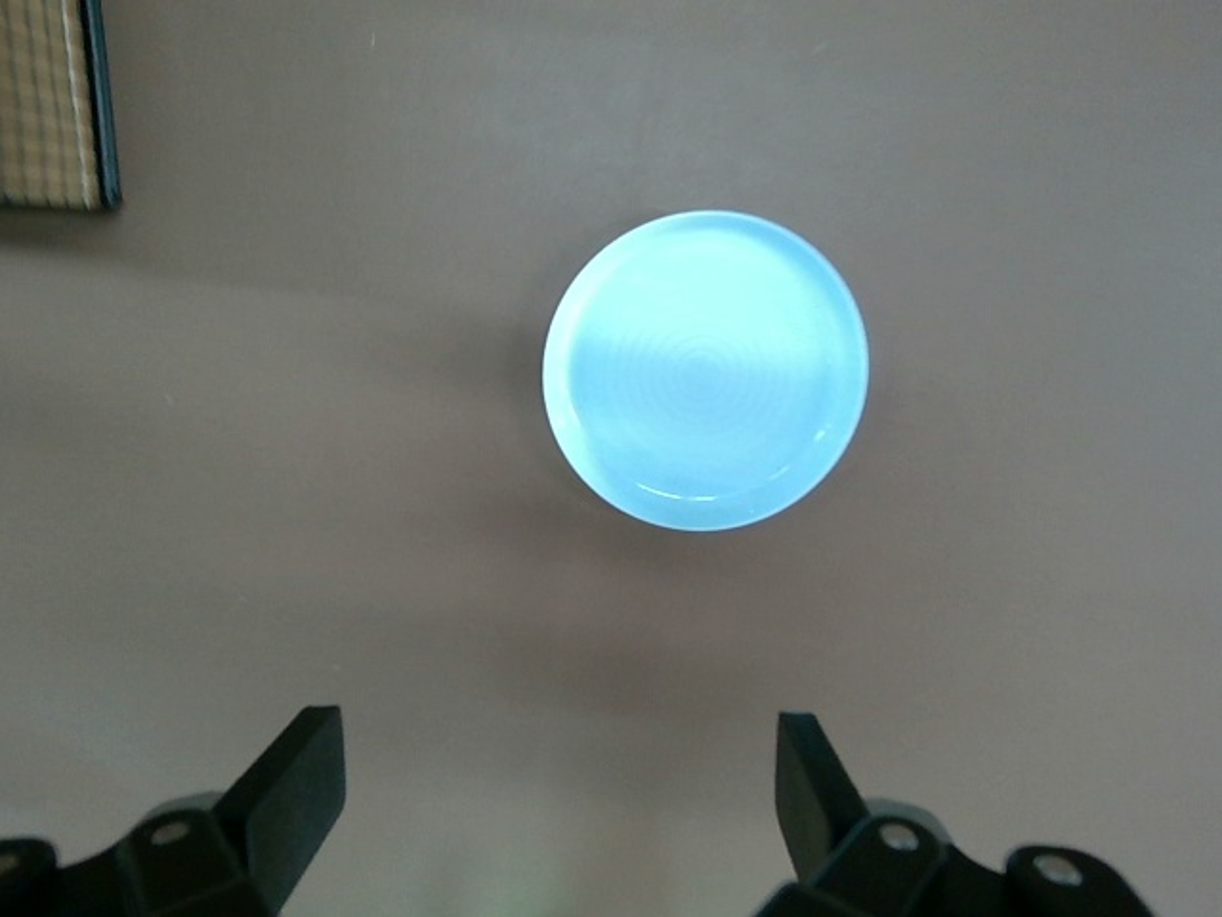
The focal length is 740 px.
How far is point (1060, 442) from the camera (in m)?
0.442
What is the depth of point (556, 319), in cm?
41.6
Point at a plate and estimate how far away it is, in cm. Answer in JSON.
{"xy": [707, 358], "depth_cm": 43.1}
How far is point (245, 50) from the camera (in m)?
0.391
